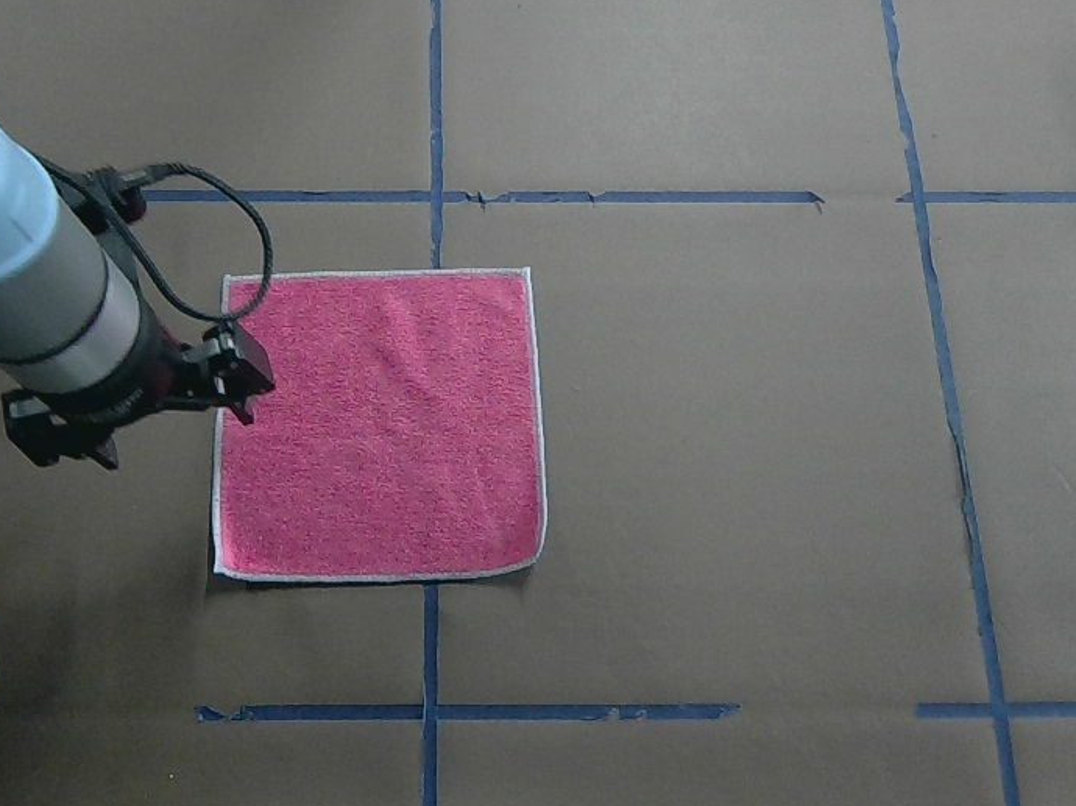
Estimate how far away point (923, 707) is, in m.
0.76
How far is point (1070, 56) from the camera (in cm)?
94.7
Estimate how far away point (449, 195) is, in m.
0.90
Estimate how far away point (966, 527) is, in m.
0.80
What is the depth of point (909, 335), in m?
0.86
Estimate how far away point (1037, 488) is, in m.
0.82
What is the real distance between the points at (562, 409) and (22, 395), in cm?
38.8
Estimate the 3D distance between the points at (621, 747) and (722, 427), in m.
0.24
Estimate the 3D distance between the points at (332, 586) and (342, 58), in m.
0.45
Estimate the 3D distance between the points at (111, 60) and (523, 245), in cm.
39.3
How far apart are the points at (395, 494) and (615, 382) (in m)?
0.19
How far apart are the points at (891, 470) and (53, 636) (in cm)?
62.3
